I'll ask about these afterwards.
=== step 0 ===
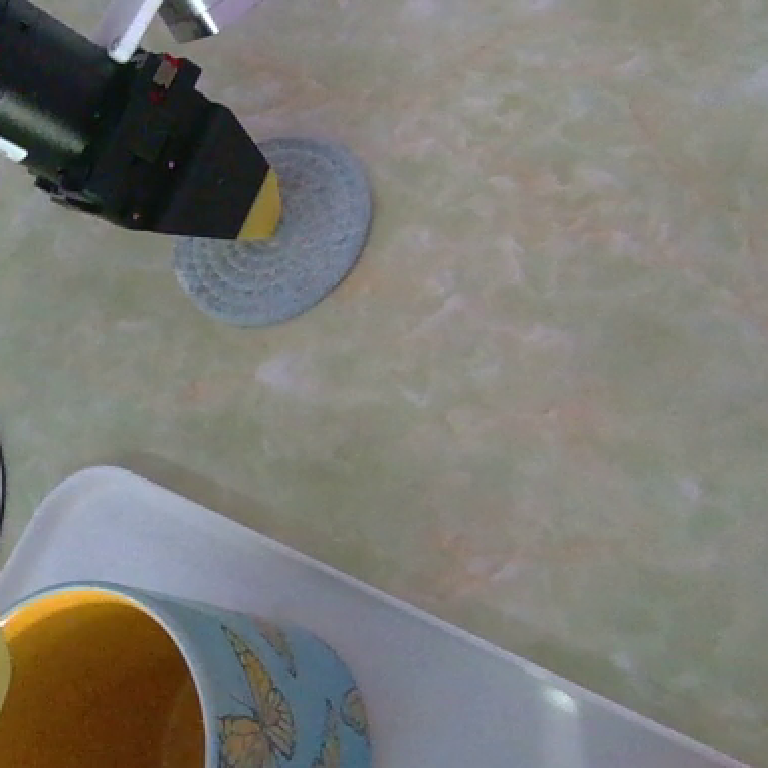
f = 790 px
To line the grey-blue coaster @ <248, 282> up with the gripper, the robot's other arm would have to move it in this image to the right.
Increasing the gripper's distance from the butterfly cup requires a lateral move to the right.
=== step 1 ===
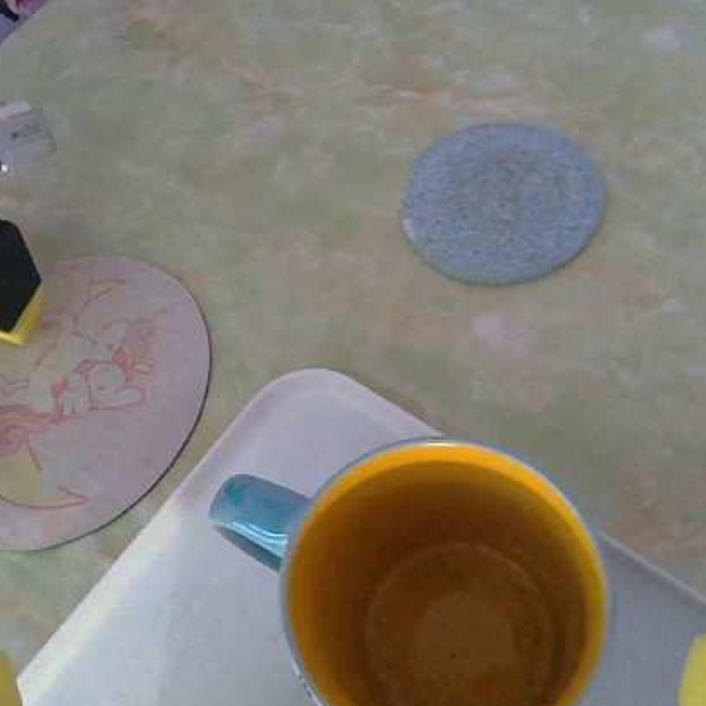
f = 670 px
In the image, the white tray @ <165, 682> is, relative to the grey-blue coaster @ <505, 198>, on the left.
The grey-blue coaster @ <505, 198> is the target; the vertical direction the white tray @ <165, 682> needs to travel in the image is up.
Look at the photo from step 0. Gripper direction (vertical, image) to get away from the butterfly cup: up.
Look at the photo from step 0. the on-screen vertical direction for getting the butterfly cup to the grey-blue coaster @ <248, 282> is up
